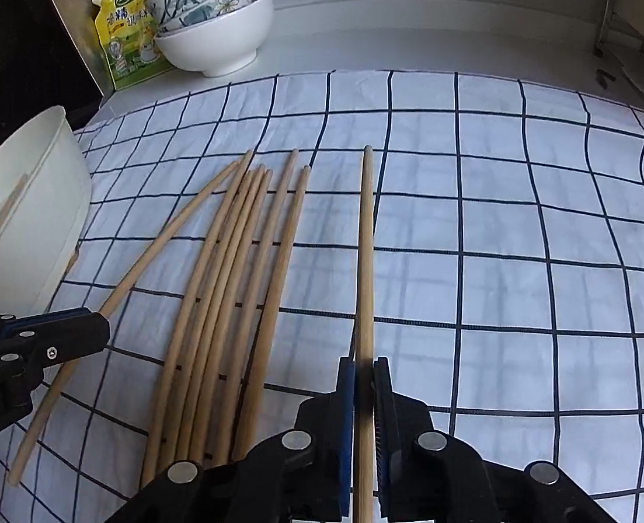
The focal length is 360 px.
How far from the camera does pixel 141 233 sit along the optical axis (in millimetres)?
231

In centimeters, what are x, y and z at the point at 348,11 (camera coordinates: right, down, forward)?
(2.2, -29.9, 35.3)

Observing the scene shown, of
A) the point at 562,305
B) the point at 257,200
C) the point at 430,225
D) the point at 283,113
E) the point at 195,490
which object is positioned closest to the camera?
the point at 195,490

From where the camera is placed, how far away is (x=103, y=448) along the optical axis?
0.15 m

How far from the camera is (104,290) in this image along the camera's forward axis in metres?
0.21

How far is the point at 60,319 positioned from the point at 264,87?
0.758 ft

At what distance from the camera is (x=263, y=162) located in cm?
24.2

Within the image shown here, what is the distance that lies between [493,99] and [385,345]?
0.593 ft

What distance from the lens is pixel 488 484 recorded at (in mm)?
56

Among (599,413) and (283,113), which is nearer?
(599,413)

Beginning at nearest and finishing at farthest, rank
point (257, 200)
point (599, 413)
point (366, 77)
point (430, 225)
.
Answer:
point (599, 413), point (430, 225), point (257, 200), point (366, 77)

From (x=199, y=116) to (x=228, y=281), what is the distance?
183 mm

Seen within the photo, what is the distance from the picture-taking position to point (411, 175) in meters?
0.21

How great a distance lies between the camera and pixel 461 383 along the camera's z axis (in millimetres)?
138

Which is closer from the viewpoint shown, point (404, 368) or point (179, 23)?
point (404, 368)

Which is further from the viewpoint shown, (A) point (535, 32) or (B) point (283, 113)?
(A) point (535, 32)

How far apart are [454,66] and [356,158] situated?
0.17 m

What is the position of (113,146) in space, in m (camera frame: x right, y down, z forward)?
(-0.219, -0.122, 0.316)

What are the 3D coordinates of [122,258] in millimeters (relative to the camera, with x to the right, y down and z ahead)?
(-139, -4, 222)

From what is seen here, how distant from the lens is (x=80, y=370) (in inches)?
7.07

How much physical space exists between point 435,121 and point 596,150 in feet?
0.39

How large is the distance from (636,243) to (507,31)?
0.31 metres

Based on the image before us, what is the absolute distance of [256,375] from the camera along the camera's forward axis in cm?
15.5
